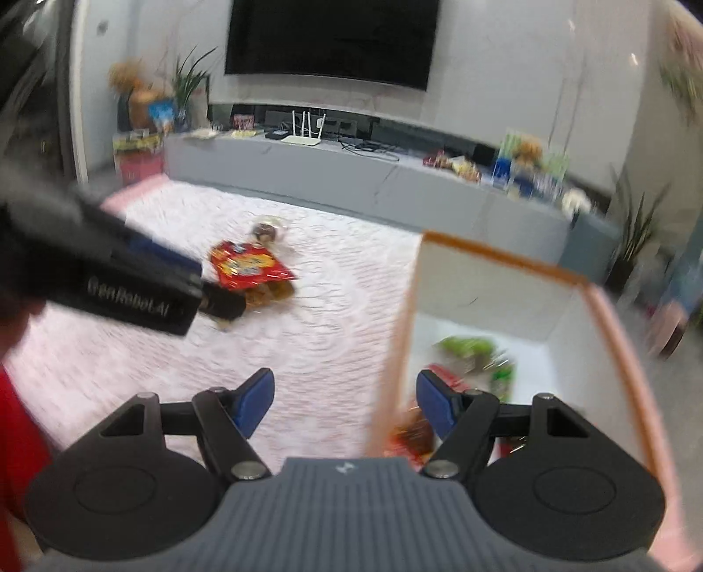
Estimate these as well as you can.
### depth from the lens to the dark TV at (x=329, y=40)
1.33 m

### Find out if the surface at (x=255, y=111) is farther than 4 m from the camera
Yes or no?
no

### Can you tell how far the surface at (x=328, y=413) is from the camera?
0.29 m

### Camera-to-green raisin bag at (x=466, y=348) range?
0.31 m

